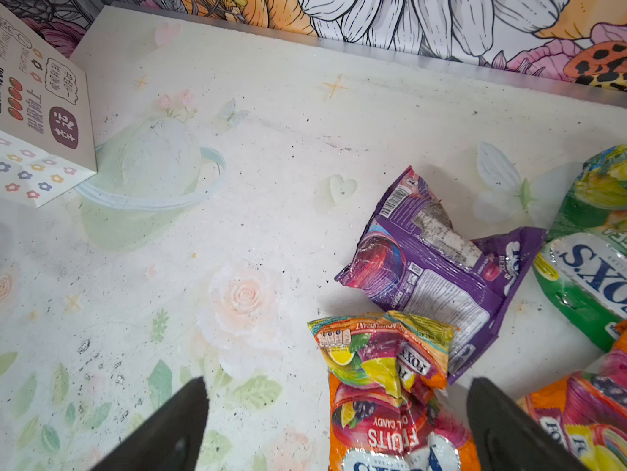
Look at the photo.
1. I want to know the distance between the gripper fingertips and the rainbow packet seen at (x=625, y=413). A rough figure will do.
9 in
2. How far forward, along the gripper's axis, is the green packet seen at (x=625, y=251) from the tips of the jaws? A rough figure will do.
4 in
3. Does the green packet seen at (x=625, y=251) lie on the left-hand or right-hand side of the gripper?
right
